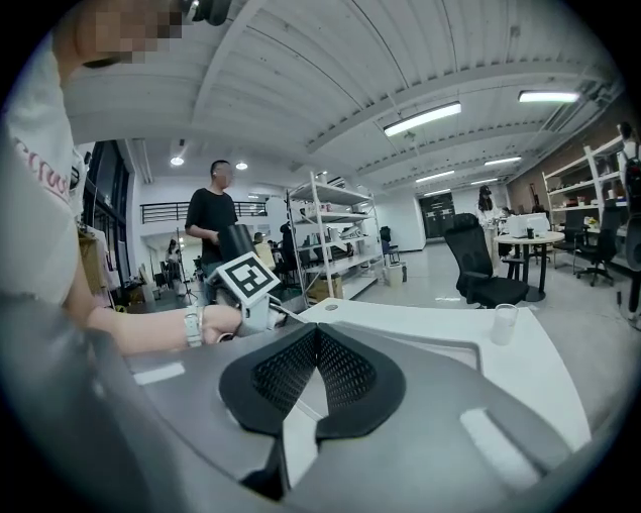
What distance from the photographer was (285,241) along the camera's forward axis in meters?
2.00

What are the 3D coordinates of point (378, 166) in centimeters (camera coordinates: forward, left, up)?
(272.6, -117.2, 184.2)

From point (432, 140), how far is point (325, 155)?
1.89m

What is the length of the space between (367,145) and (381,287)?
2.28m

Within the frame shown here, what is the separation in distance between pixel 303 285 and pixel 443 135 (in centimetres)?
321.2

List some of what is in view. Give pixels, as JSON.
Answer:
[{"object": "person", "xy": [211, 226]}]

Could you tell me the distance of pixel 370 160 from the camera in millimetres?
2636

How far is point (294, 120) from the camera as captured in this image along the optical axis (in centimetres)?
141.0

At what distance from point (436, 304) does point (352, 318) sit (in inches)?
61.35

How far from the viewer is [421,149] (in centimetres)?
207.5

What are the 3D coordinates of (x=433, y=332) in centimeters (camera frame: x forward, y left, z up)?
(23.5, -21.5, -14.7)

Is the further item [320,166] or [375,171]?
[375,171]

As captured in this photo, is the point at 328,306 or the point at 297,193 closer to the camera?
the point at 328,306

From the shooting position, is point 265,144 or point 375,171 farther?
point 375,171

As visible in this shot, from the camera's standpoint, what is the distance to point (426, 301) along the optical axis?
4.854ft

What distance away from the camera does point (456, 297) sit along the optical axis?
53.28 inches

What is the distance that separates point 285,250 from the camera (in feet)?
6.38

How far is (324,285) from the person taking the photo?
1.59 metres
